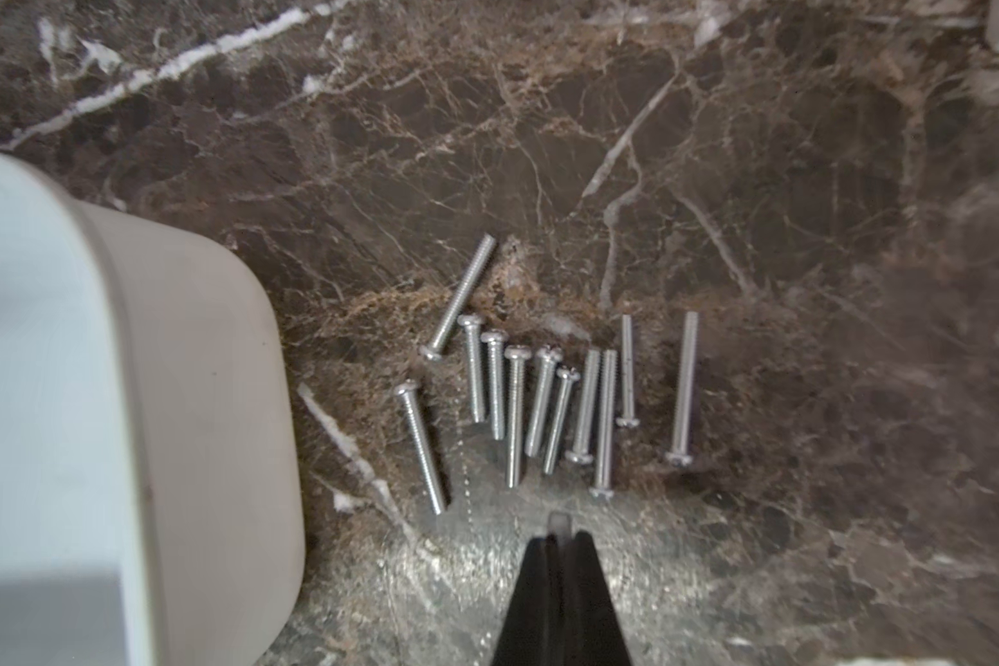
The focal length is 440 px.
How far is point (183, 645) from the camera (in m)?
0.10
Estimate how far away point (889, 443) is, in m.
0.13
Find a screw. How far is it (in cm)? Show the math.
Location: (433, 348)
Endpoints: (427, 358), (487, 235)
Size in the image = sqrt((487 - 427)**2 + (358 - 235)**2) = 137 px
True size ~ 4.3 cm
Depth = focal length * true size / size in the image = 440 * 4.3 / 137 = 13.8 cm
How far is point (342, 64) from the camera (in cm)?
15.7
